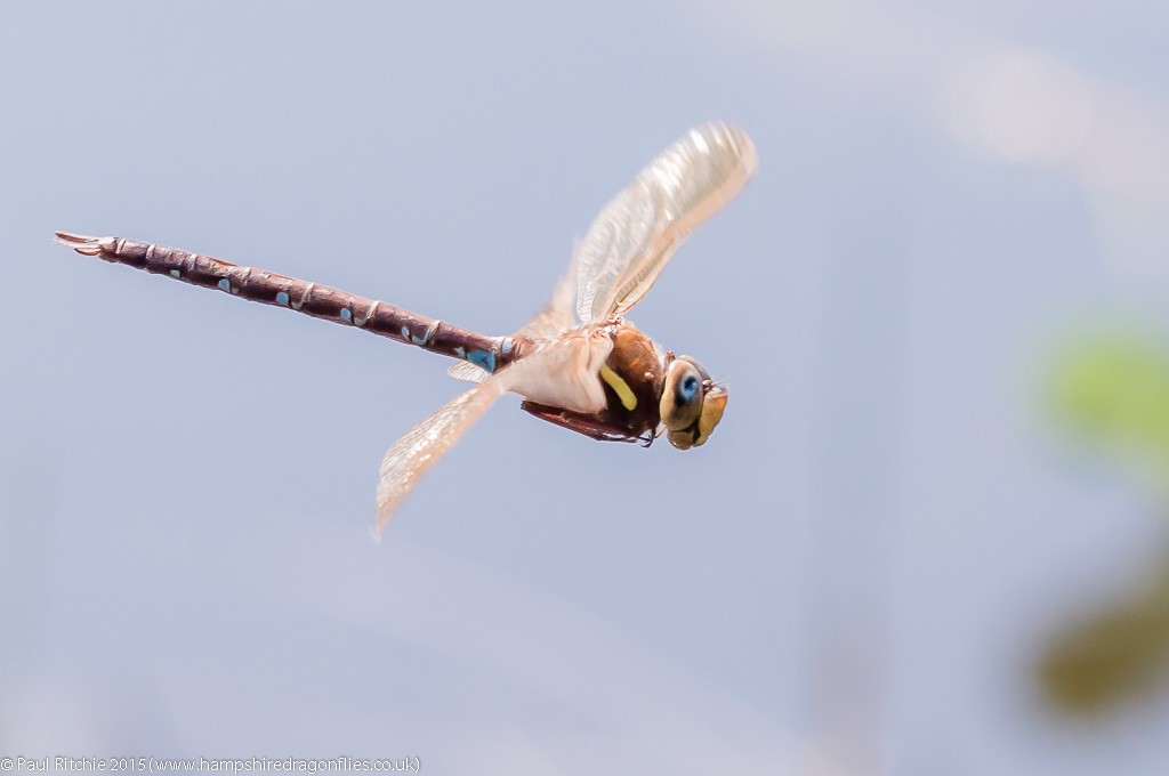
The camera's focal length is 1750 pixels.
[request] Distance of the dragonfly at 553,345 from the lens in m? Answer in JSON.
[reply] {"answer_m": 0.174}
